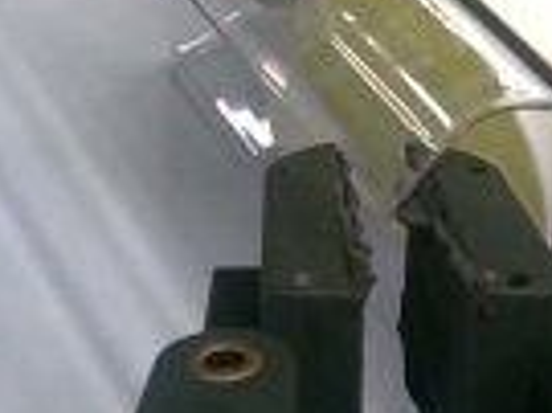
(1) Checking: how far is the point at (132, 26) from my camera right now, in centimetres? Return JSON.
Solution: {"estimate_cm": 22.7}
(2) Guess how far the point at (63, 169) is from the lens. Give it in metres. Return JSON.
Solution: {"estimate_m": 0.204}
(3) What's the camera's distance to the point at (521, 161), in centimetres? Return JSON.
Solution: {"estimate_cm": 9.2}
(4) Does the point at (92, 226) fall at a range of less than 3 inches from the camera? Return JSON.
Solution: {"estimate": false}
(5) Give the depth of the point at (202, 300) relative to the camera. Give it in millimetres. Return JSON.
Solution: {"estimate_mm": 188}
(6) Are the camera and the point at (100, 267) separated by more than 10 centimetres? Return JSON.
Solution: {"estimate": true}
